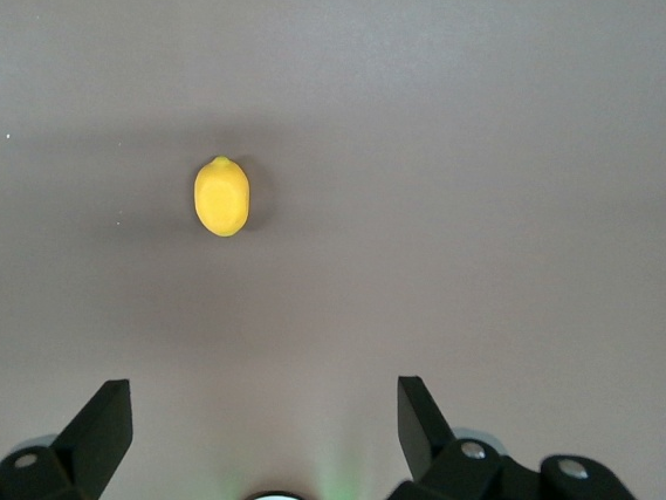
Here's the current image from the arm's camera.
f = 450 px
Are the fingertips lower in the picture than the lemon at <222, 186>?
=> Yes.
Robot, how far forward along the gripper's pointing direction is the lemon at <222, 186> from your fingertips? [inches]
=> The approach depth from the fingertips to the lemon at <222, 186> is about 13.1 in.
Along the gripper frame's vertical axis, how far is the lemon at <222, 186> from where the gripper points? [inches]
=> The up/down offset of the lemon at <222, 186> from the tool axis, in the tool frame, is 2.3 in up.
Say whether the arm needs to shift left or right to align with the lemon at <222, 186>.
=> In the photo, the lemon at <222, 186> is found to the left of the gripper.
